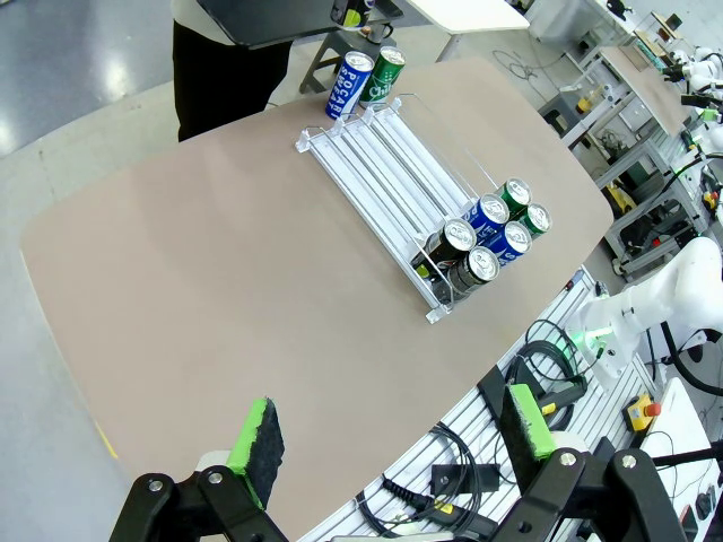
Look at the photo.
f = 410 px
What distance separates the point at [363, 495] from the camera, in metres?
0.631 metres.
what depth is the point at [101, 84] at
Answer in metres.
1.569 metres.
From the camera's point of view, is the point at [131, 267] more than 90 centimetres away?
No.
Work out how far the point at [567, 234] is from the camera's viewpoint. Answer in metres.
0.849 metres.
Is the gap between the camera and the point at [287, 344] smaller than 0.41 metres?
No.
